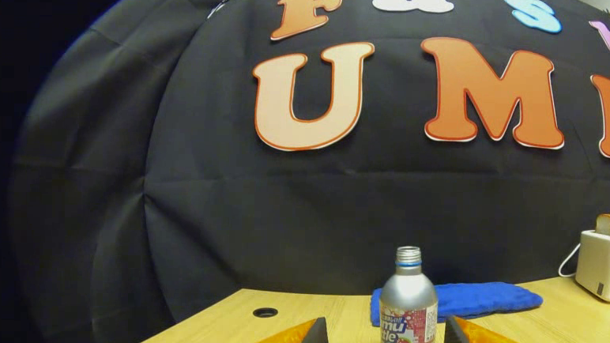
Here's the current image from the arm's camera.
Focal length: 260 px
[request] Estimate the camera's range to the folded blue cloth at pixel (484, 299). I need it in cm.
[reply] 31.0 cm.
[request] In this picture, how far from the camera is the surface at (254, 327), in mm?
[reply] 366 mm.
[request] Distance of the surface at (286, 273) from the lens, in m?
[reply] 0.537 m.
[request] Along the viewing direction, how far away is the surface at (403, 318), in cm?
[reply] 18.2 cm.
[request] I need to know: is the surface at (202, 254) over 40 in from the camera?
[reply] No.
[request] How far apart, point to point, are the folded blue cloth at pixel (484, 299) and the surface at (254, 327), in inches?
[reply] 16.9 in.
